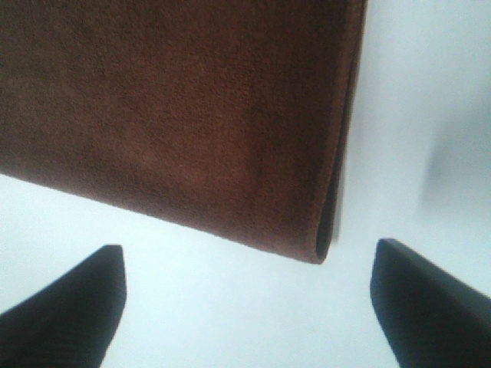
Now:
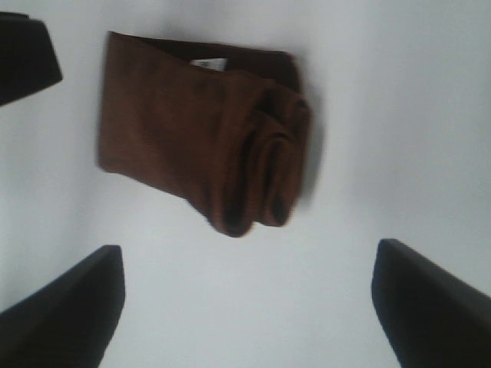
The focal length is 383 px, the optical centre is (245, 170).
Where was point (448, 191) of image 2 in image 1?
[359, 115]
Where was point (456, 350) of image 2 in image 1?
on the gripper
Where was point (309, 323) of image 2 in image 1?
[206, 290]
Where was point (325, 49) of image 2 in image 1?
out of view
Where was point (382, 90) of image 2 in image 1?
out of view
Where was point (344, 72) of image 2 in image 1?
out of view
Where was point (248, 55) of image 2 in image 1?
out of view
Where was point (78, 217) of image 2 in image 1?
out of view
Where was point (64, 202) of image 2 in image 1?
out of view
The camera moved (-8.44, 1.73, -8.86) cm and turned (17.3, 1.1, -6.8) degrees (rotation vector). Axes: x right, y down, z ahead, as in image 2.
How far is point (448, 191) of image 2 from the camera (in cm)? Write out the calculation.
In image 1: (359, 115)
Lens distortion: small
With the camera's turn undone = (359, 115) rotated by (-17.3, -1.1, 6.8) degrees = (351, 245)
Disparity in x = 351 - 448 = -97 px
Pixels from centre = 351 - 245 = 106 px
Depth = (focal length * move right - pixels from centre * move ahead) / disparity = (383 * (-8.44) - 106 * (-8.86)) / (-97) = (-3232.52 - (-939.16)) / (-97) = -2293.36 / (-97) = 23.6 cm
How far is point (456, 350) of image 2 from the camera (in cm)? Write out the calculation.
In image 1: it moves with the camera, so can't triangulate
Depth by eye: about 7.9 cm
